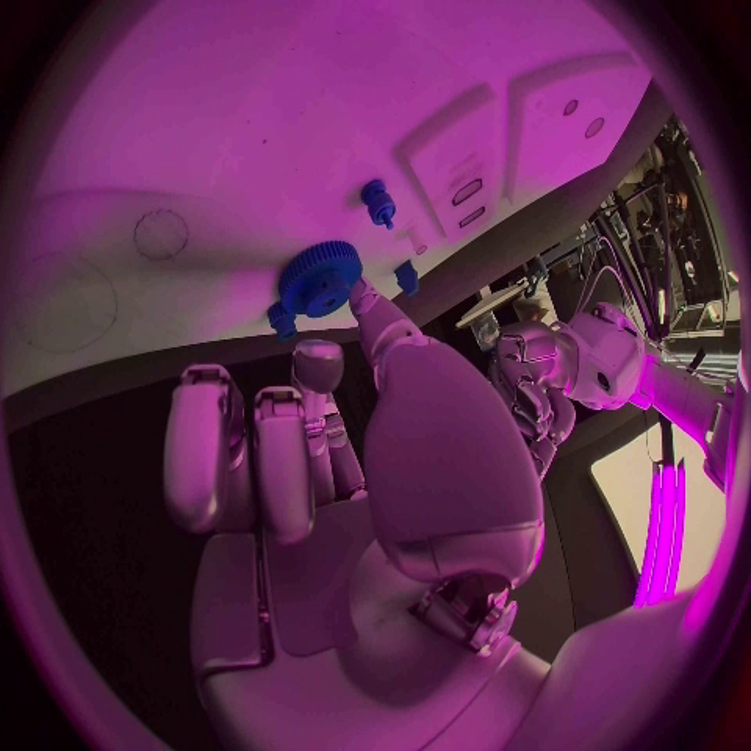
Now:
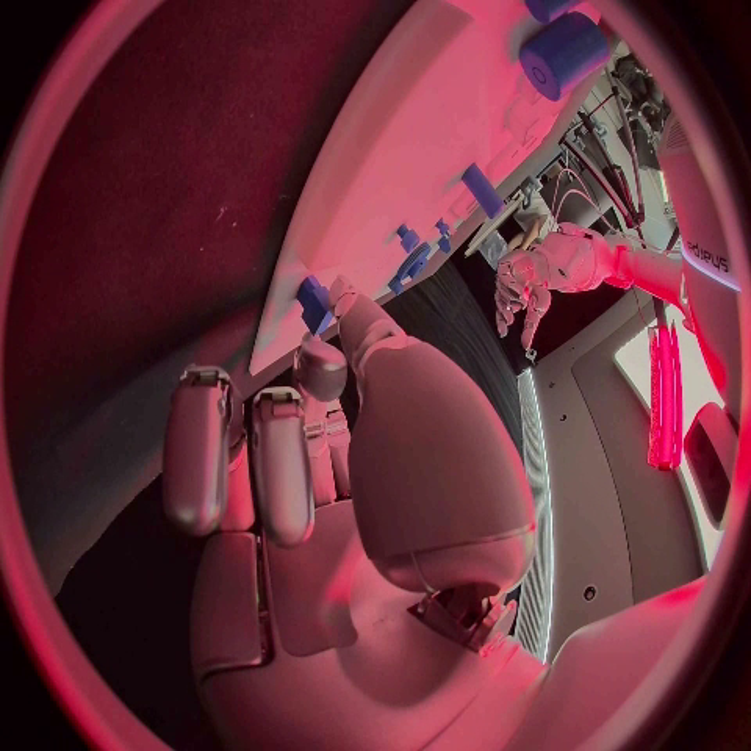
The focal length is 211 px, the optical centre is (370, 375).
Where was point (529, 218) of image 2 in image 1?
[528, 308]
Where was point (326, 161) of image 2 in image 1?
out of view
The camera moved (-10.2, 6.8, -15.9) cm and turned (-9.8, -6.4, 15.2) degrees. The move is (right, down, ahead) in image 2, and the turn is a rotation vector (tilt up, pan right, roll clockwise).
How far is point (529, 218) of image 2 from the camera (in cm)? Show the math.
In image 1: (528, 308)
Lens distortion: too large to triangulate
Estimated depth ≈ 132.5 cm
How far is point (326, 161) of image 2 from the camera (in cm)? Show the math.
In image 1: out of view, so can't triangulate
Estimated depth ≈ 6.4 cm
